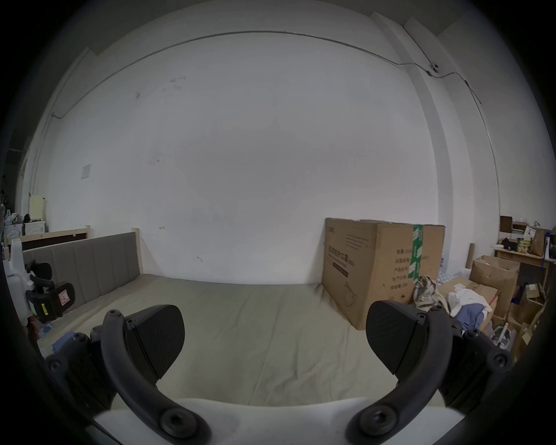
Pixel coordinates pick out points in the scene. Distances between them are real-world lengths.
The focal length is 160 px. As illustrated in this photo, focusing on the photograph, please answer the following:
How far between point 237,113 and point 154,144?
0.760m

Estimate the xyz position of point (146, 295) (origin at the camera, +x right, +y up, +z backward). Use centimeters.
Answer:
(-81.5, -44.6, -74.1)

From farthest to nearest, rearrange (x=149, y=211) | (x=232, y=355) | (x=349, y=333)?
(x=149, y=211), (x=349, y=333), (x=232, y=355)

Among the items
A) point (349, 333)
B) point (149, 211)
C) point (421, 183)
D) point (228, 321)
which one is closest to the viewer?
point (349, 333)

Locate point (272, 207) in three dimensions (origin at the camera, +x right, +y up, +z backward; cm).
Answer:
(-4.3, 10.5, -113.3)

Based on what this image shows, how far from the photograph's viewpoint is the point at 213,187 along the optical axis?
109.8 centimetres

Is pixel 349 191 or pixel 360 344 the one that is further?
pixel 349 191

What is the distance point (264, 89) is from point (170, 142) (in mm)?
891

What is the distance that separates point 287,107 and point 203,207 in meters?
1.005

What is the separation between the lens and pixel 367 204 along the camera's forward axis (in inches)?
46.17

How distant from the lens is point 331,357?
0.446 metres

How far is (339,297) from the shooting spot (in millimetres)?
839

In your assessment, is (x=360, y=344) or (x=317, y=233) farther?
(x=317, y=233)

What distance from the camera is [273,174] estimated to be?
112.0 centimetres

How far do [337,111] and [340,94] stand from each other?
0.209 meters

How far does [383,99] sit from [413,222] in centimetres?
124.3

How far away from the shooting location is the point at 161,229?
108.3 cm

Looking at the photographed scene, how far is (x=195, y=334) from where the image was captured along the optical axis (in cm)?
52.9

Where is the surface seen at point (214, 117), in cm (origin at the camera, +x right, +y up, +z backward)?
(-50.6, 83.0, -106.6)

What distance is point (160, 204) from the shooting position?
1073 millimetres

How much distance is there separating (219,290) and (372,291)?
2.943ft

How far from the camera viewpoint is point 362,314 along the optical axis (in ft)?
1.940

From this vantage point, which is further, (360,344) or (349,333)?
(349,333)
